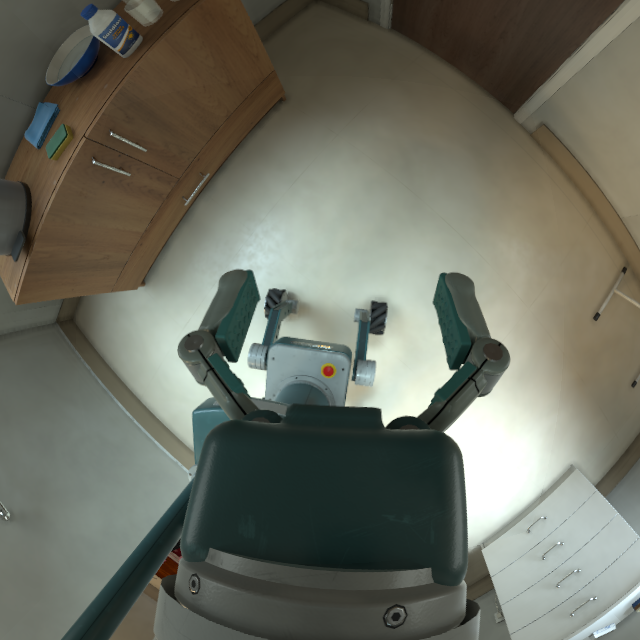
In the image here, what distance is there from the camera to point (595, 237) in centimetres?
112.9

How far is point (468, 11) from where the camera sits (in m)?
0.697

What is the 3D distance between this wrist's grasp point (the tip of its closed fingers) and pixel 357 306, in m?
1.237

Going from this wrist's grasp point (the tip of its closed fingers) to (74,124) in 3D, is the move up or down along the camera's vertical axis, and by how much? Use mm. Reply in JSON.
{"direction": "up", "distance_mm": 546}

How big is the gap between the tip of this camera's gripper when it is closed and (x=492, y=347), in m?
0.059

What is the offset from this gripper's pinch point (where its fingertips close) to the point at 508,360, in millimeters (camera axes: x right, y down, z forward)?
(46, 26, -39)

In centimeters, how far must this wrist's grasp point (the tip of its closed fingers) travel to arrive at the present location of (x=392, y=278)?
123.9

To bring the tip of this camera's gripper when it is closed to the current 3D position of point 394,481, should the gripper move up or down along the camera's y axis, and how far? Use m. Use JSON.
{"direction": "down", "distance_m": 0.044}

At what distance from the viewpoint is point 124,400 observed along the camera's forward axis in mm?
1484

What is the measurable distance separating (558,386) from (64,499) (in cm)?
235.3

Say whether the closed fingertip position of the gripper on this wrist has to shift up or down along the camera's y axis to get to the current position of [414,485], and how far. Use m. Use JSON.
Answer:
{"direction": "down", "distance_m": 0.045}

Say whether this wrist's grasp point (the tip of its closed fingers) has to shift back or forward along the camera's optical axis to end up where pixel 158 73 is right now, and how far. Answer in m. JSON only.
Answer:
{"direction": "forward", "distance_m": 0.478}

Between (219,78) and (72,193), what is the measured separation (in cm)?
61.1

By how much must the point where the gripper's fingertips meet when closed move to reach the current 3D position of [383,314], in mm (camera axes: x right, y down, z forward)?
(240, -7, 1090)

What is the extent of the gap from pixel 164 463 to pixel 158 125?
153.5 centimetres

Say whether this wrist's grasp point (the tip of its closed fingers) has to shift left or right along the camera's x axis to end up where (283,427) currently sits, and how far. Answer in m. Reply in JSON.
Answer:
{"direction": "left", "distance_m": 0.018}

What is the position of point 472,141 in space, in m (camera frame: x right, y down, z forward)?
(0.709, -0.830, 1.161)

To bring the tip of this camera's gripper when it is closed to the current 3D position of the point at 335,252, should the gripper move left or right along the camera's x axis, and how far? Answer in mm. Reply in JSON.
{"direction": "right", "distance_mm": 57}

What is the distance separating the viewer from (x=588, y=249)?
1.146 meters

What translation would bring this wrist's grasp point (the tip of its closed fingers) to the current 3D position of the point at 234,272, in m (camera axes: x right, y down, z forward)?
(-0.043, -0.004, -0.004)
